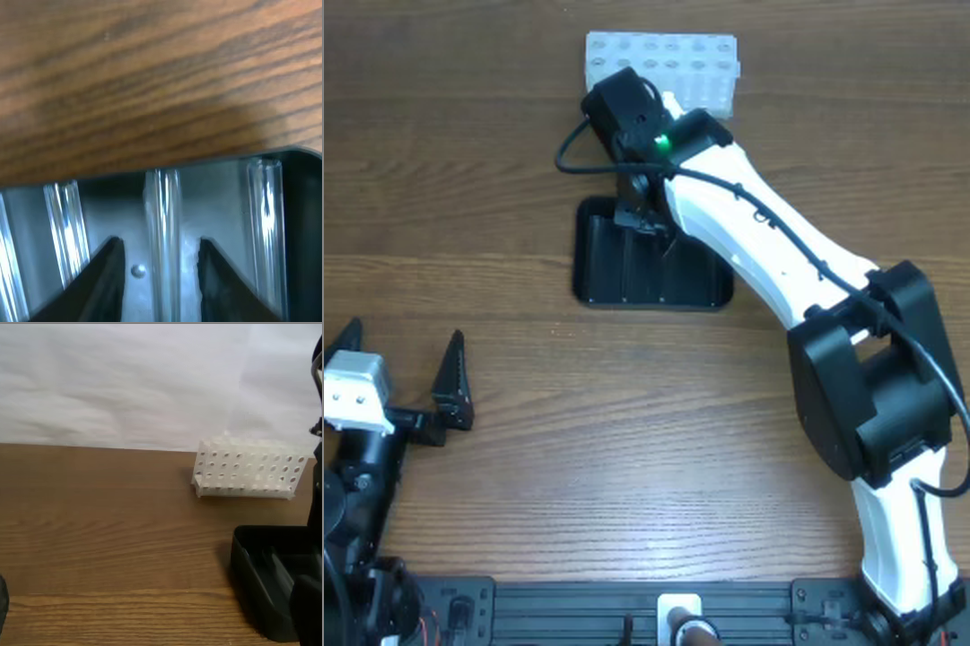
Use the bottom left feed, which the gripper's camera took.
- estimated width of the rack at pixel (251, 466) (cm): 9.8
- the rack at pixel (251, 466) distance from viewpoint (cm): 48.5
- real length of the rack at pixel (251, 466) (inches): 7.4
